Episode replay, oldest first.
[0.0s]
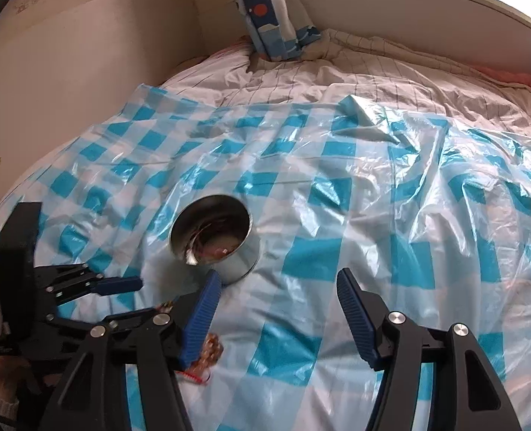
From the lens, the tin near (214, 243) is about 11.0 inches away.
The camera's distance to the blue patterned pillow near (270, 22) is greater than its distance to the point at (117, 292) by 18.2 inches.
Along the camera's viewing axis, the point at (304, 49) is 30.1 inches out.
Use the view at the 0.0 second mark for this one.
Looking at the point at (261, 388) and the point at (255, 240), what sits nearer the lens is the point at (261, 388).
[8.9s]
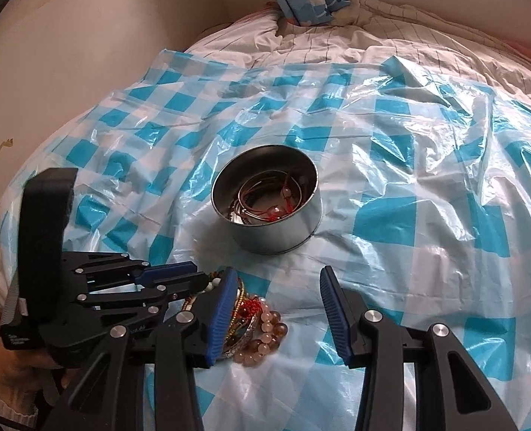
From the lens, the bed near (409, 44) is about 16.0 inches away.
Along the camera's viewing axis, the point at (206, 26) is 31.7 inches out.
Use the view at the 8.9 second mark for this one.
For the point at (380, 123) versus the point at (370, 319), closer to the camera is the point at (370, 319).
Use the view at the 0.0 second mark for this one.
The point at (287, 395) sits 5.6 inches from the camera.
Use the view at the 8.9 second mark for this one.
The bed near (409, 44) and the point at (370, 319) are 27.7 inches apart.
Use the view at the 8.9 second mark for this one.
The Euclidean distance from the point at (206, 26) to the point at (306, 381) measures 50.0 inches.
